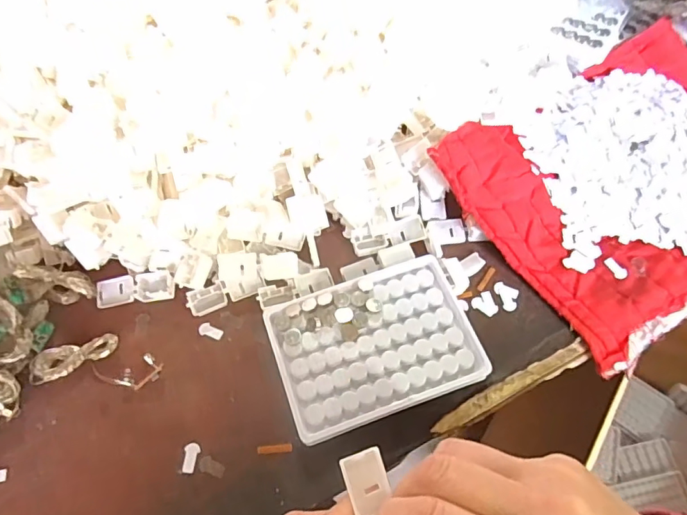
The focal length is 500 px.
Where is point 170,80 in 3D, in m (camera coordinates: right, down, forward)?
(-0.126, -0.130, 0.369)

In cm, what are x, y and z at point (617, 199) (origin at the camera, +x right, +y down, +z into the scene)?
(21.4, -4.5, 39.0)

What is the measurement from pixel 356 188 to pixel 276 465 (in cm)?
20.5

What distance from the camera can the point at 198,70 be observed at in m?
0.375

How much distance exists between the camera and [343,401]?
319mm

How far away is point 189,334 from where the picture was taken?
0.357 metres

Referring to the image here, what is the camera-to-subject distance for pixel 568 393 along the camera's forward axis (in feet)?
1.938

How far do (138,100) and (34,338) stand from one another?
180 millimetres

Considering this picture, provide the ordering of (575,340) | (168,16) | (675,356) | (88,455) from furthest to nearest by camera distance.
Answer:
1. (675,356)
2. (168,16)
3. (575,340)
4. (88,455)

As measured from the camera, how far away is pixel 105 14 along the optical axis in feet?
1.227

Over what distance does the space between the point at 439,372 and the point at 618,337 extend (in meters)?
0.129

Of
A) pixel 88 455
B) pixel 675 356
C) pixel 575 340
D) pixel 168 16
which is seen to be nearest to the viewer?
pixel 88 455

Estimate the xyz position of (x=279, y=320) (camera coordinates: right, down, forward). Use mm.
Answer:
(-44, 44, 345)

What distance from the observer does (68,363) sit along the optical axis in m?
0.339

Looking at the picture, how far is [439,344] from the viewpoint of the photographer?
0.335 meters

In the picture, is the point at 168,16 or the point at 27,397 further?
the point at 168,16

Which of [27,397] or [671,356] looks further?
[671,356]

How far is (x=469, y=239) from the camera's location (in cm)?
38.6

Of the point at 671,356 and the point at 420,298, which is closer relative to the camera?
the point at 420,298

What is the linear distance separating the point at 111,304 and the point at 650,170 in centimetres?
43.0

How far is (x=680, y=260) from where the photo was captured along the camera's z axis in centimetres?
37.0

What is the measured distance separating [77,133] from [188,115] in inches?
2.95

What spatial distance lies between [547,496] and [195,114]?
0.325 meters
